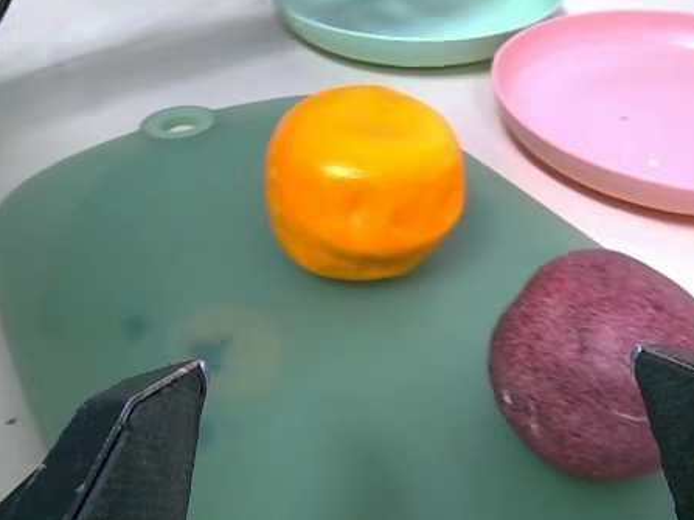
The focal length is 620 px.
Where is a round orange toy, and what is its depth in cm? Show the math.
Position in the image: (364, 162)
Edges: (267, 183), (463, 183)
Size in pixels = 463 - 267 = 196 px
Real size: about 6.7 cm
Depth = focal length * real size / size in pixels = 620 * 6.7 / 196 = 21.2 cm
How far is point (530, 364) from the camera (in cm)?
15.7
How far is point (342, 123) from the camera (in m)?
0.21
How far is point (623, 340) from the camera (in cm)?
14.8
